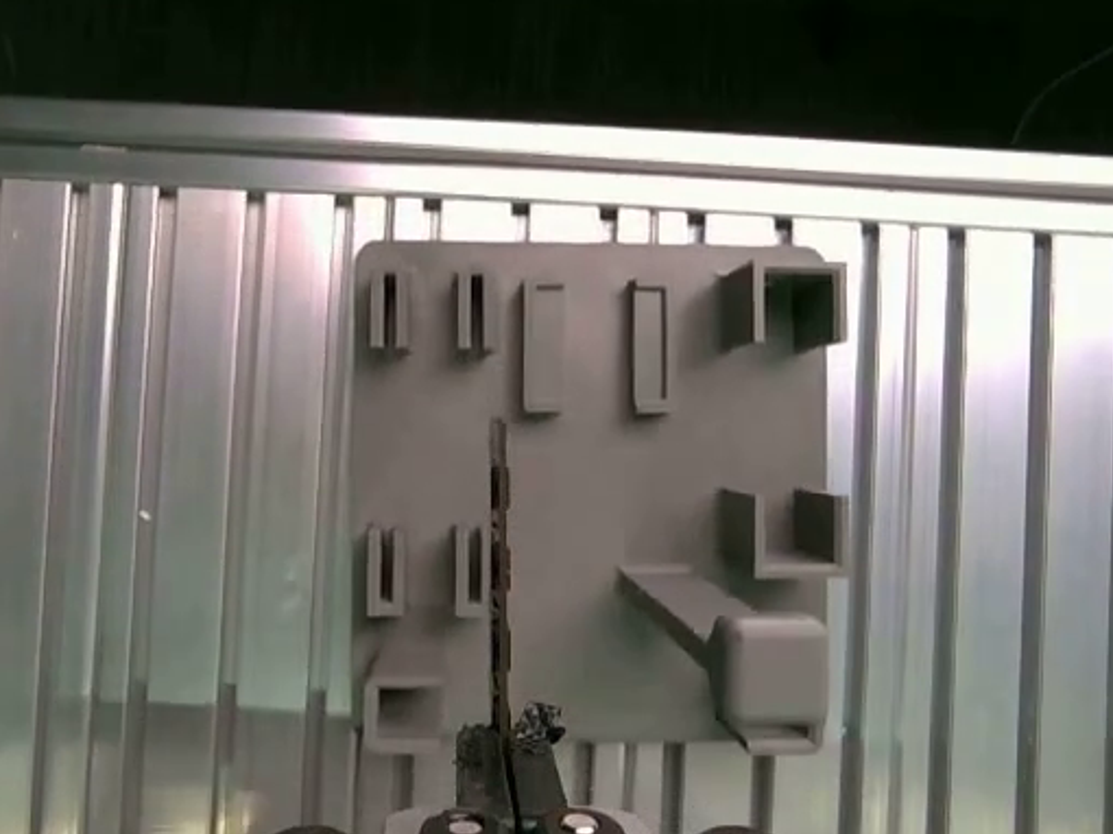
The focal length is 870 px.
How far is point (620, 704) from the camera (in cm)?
37.5
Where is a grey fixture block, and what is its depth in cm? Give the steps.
Pixel: (647, 422)
Opposite edges: (596, 742), (601, 246)
Size in the image = sqrt((601 - 596)^2 + (742 - 246)^2) = 496 px
Physical size: about 21.6 cm
Distance from the camera = focal length * physical size / size in the image = 870 * 21.6 / 496 = 37.9 cm
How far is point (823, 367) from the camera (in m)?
0.379
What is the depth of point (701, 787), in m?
0.380
